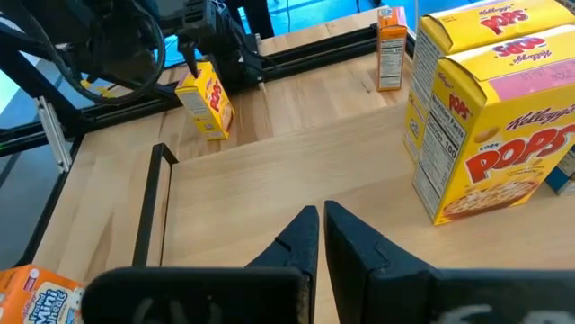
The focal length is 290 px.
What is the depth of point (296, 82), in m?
0.62
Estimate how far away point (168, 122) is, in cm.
61.3
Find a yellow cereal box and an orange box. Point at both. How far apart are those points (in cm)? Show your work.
Yellow cereal box: at (490, 22), depth ≈ 16.4 cm
Orange box: at (392, 23), depth ≈ 46.2 cm
Offset across the image ≈ 14.8 cm
Depth offset = 46.2 − 16.4 = 29.8 cm
Distance = √(offset across the image² + depth offset²) = √(14.8² + 29.8²) = 33.3 cm
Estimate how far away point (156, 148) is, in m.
0.30
